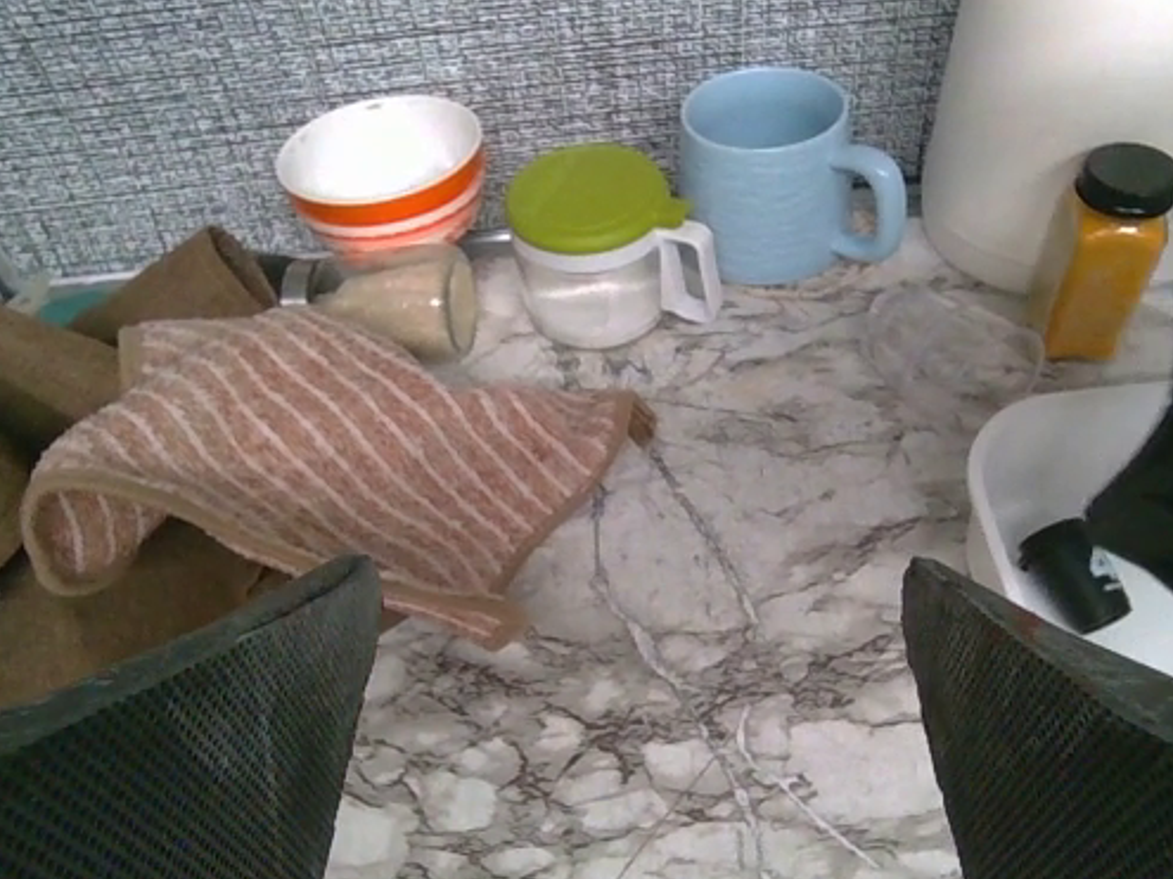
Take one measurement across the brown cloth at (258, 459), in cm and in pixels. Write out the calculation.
Real size ≈ 21.2 cm
Edges: (62, 436), (580, 499)
Size in pixels = √((580 − 62)² + (499 − 436)²) = 522 px
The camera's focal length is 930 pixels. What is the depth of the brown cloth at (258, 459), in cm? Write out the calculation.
Depth = focal length × real size / size in pixels = 930 × 21.2 / 522 = 37.8 cm
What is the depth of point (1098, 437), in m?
0.406
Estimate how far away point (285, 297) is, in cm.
48.4
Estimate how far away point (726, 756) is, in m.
0.369
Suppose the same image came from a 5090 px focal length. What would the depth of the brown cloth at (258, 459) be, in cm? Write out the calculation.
Depth = focal length × real size / size in pixels = 5090 × 21.2 / 522 = 206.7 cm
